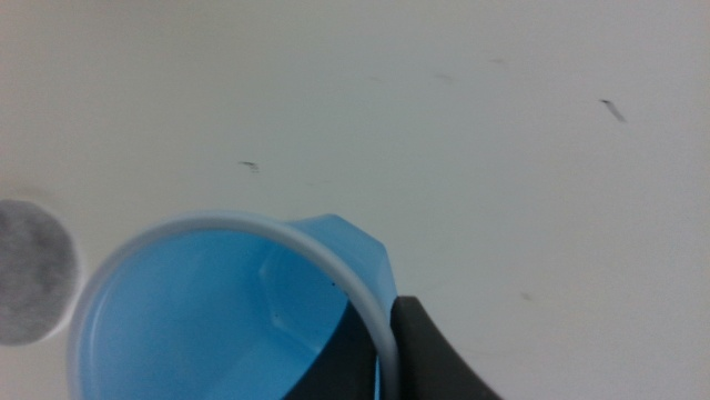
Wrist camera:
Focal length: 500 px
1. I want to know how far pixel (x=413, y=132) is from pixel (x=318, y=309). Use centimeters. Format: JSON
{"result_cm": 15.8}
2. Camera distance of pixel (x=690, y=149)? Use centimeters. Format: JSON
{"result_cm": 28.3}
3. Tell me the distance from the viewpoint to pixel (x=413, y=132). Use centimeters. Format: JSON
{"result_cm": 30.9}
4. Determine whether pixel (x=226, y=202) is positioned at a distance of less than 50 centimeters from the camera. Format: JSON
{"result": true}
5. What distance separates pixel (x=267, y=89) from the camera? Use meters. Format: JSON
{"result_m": 0.318}
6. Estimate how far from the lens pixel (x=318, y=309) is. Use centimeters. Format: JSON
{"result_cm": 18.2}
